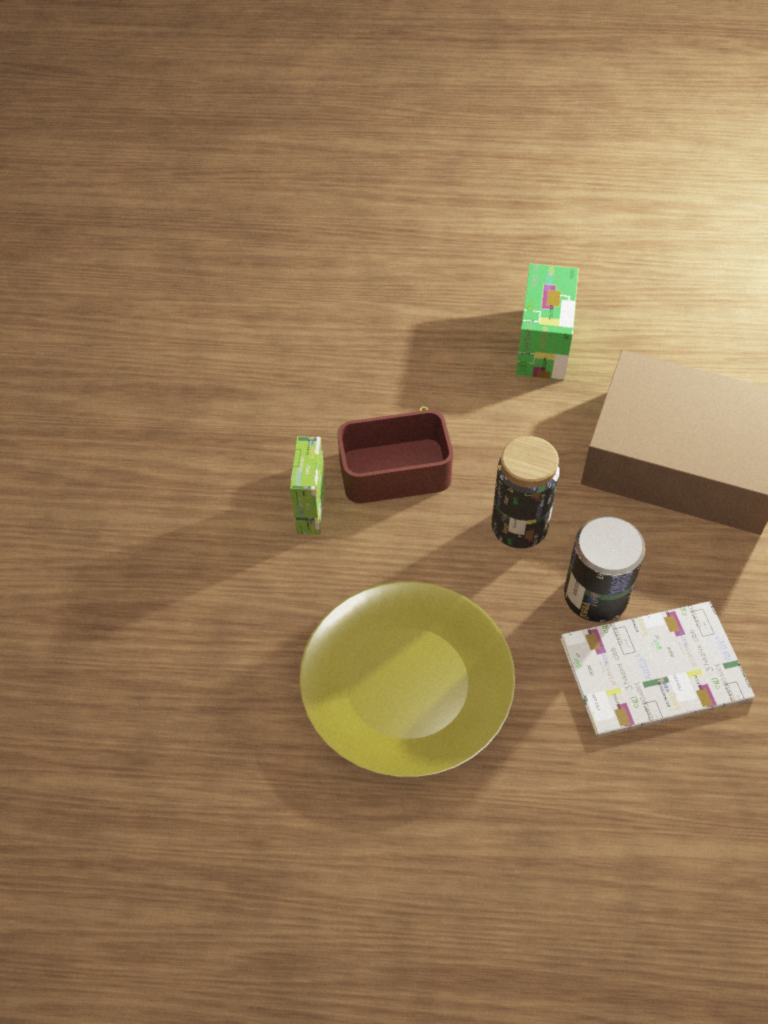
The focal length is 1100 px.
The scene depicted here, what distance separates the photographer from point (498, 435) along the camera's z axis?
54.88 inches

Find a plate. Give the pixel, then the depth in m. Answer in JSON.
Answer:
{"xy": [407, 679], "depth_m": 1.199}

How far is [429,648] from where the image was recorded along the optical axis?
4.002 feet

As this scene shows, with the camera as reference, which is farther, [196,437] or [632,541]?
[196,437]

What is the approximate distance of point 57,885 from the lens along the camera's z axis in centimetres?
108.3

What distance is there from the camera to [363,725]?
1.168 m

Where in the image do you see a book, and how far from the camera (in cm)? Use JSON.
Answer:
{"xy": [655, 669], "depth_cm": 119.5}

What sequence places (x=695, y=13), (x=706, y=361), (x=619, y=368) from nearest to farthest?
(x=619, y=368)
(x=706, y=361)
(x=695, y=13)

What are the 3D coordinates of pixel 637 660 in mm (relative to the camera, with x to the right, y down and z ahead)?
(276, 162, 1201)

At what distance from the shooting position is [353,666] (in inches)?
47.59

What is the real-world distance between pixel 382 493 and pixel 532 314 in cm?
30.3

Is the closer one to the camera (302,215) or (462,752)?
(462,752)

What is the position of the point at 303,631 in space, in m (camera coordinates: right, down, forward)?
(-0.090, 0.134, 1.239)

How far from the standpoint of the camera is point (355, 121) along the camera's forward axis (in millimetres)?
1761

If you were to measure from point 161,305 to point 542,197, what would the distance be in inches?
23.15

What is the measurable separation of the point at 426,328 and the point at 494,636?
1.603ft

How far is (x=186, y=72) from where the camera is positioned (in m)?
1.842

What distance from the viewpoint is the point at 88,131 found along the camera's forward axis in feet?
5.762

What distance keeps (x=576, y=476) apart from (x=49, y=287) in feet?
2.578
